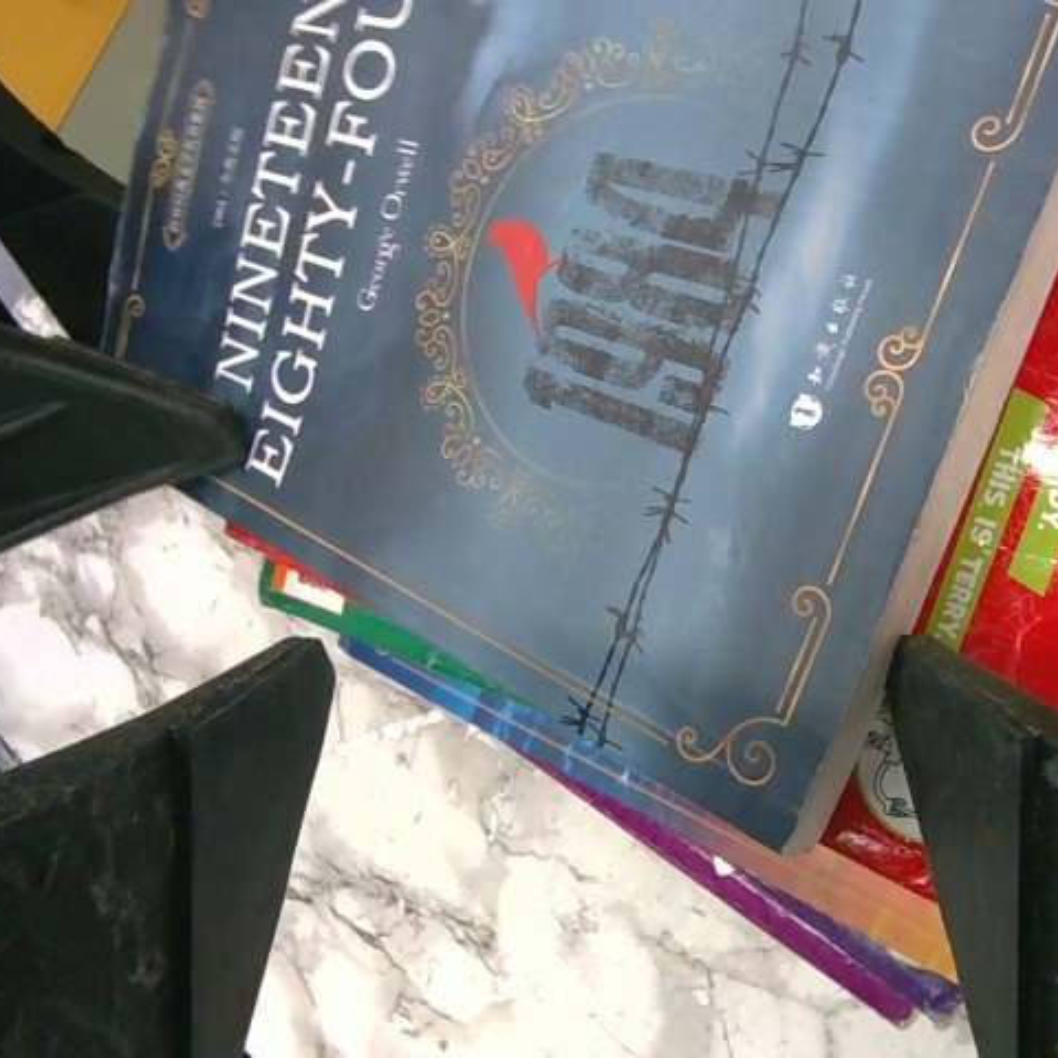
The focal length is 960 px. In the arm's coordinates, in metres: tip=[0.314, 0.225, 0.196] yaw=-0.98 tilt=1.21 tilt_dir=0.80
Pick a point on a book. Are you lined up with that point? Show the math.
Book: pixel (596, 263)
Where the gripper would land if lowered straight down: (629, 660)
Offset right in the picture ≈ 0.000 m
Offset up in the picture ≈ 0.067 m
Picture right, in the arm's axes = (cos(yaw), sin(yaw)) = (cos(-0.98), sin(-0.98)) = (0.557, -0.830)
Picture up, in the arm's axes = (-sin(yaw), cos(yaw)) = (0.830, 0.557)
Move = offset right × picture right + offset up × picture up = 0.000 × (0.557, -0.830) + 0.067 × (0.830, 0.557) = (0.056, 0.037) m
New position = tip + move = (0.314, 0.225) + (0.056, 0.037) = (0.370, 0.262) m
Distance to move = √(0.056² + 0.037²) = 0.067 m
Lined up (within 0.02 m)? 0.067 ≥ 0.02, so no
